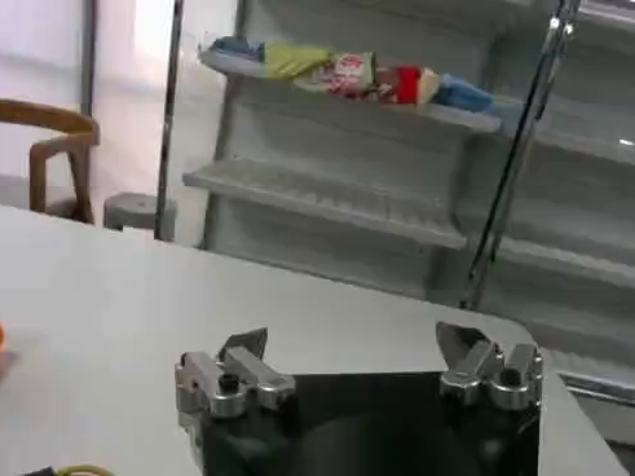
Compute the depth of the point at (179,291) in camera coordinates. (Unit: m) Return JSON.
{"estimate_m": 0.530}
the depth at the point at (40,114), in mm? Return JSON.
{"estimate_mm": 1809}
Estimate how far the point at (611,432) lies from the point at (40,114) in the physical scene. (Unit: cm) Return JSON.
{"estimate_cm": 237.0}
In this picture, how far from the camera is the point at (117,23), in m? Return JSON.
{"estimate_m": 1.844}
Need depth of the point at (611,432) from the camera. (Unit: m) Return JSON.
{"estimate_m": 1.234}
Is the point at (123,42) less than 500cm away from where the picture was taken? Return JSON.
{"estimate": true}
